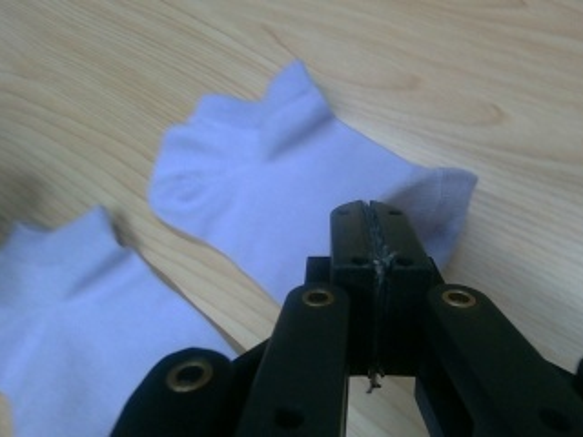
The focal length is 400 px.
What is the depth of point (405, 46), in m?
0.198
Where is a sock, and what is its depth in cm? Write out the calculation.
Location: (70, 321)
Edges: (10, 399), (148, 270)
Size in pixels = sqrt((148 - 10)**2 + (399 - 270)**2) = 189 px
Real size ~ 8.0 cm
Depth = focal length * real size / size in pixels = 400 * 8.0 / 189 = 16.9 cm
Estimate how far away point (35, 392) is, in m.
0.169
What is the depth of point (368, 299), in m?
0.079
